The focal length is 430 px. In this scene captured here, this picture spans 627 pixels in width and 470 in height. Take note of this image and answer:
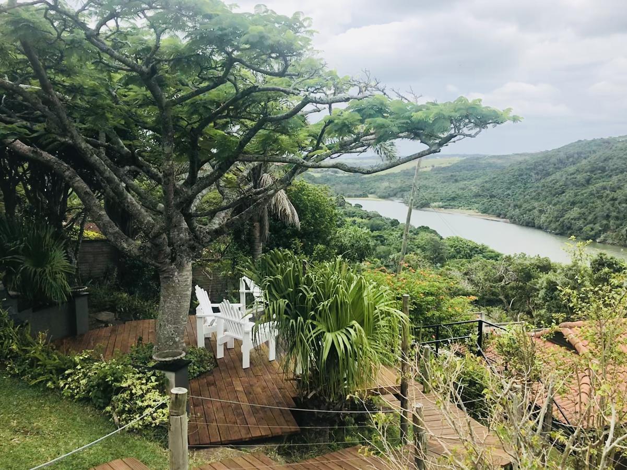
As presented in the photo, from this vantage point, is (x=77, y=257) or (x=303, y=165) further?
(x=77, y=257)

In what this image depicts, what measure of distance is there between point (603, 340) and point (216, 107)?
4616 millimetres

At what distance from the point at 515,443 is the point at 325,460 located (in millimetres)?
2485

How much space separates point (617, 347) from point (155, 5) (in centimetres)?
509

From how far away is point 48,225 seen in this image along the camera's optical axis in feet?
22.6

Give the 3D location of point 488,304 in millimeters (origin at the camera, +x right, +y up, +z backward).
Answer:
(5916, -2333, -14648)

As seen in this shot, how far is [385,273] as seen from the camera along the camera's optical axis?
9117 millimetres

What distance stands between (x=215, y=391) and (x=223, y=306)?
47.4 inches

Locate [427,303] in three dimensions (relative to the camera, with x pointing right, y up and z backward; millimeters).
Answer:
(2145, -1284, -8188)

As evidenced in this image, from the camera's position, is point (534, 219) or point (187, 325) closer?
point (187, 325)

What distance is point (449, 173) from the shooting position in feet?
103

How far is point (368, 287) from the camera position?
15.0 ft

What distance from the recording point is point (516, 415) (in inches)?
83.0

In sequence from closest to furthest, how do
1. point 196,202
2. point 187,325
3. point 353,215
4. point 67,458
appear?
point 67,458
point 196,202
point 187,325
point 353,215

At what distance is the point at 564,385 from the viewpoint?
11.1ft

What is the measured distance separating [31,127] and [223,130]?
8.08 ft

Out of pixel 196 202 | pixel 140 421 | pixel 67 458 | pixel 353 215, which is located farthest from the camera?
pixel 353 215

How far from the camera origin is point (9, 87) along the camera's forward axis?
185 inches

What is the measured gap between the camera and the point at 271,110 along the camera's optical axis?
6.04 meters

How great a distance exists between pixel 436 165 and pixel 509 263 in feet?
62.9

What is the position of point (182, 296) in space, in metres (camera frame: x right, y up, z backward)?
(-1.64, -0.78, -5.46)

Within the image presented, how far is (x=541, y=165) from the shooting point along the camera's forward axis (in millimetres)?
25625

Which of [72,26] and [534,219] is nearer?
[72,26]
